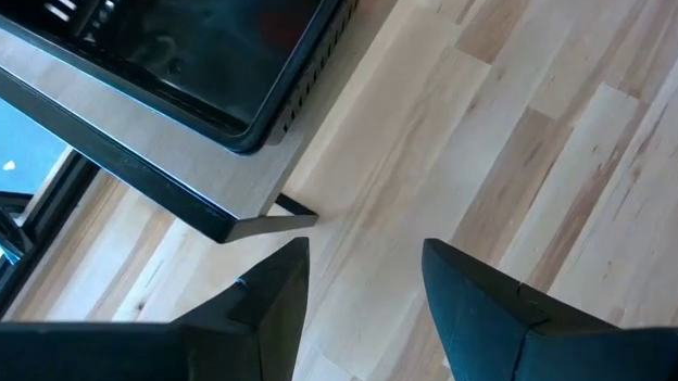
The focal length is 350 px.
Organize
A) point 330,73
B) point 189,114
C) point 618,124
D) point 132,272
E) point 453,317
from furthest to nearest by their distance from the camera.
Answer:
point 132,272 > point 618,124 > point 330,73 > point 189,114 > point 453,317

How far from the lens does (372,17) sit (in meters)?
0.18

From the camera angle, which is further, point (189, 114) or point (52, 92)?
point (52, 92)

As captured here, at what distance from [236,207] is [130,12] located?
13.2 centimetres

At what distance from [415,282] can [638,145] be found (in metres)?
0.22

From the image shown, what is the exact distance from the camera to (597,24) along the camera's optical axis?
316 mm

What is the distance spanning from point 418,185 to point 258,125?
219 mm

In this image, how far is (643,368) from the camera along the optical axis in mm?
39

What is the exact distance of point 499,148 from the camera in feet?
1.02

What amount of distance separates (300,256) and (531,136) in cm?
29.1

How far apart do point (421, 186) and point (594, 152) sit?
151 millimetres

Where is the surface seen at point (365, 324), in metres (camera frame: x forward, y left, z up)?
(0.302, -0.023, -0.116)

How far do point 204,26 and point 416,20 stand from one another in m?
0.22

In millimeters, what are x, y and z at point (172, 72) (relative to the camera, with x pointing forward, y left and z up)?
(191, 91, 64)

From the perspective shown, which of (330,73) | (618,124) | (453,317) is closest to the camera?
(453,317)

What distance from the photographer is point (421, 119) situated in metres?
0.32

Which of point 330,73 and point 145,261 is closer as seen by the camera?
point 330,73

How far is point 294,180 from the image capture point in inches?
12.87

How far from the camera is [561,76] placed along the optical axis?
31.3 cm

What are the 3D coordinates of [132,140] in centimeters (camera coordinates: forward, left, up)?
(18.4, 10.8, 2.6)

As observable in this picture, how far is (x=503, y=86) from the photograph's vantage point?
31.7 centimetres

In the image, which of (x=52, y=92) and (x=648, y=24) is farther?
(x=648, y=24)

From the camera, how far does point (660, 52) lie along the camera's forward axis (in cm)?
30.6
